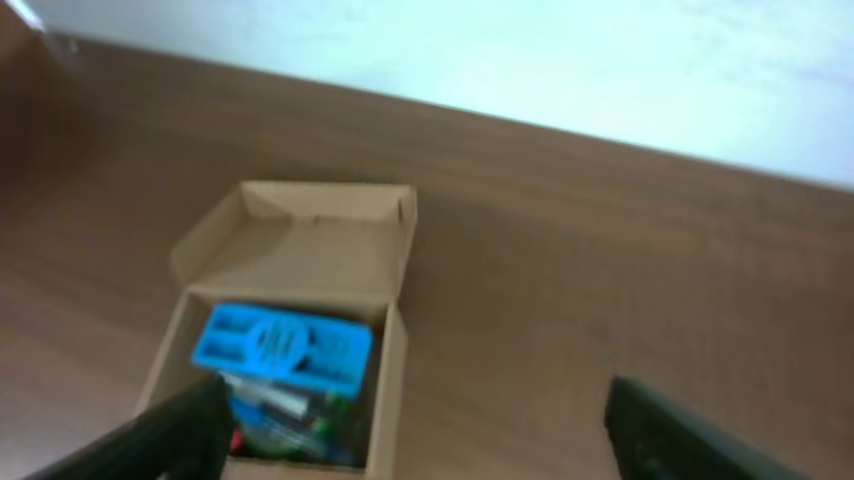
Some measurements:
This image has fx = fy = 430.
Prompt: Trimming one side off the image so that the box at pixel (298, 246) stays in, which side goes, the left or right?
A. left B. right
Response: B

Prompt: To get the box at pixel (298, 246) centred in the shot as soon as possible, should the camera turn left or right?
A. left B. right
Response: A

